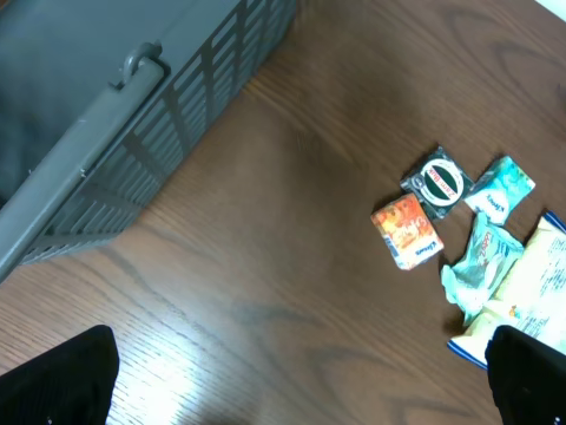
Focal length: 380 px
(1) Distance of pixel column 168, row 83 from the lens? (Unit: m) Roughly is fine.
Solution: 0.18 m.
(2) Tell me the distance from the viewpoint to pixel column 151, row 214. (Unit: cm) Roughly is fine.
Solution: 43 cm.
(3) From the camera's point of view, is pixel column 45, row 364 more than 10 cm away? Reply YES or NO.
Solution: NO.
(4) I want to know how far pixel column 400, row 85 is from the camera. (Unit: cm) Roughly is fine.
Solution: 48 cm.
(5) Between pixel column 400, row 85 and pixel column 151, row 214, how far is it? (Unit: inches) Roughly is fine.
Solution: 13 in.
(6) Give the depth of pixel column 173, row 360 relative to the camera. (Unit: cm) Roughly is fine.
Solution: 41 cm.
